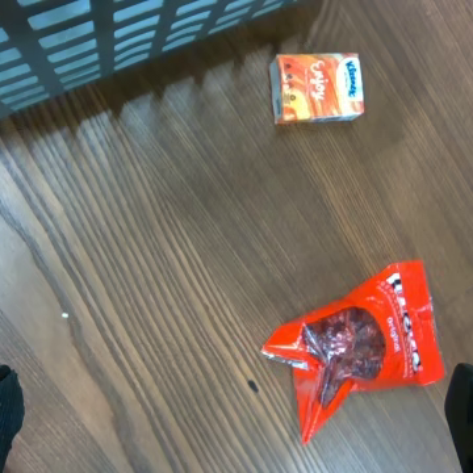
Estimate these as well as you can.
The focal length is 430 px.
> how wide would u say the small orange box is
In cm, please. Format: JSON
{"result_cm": 7.6}
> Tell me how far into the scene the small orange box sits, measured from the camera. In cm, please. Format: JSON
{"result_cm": 34.6}
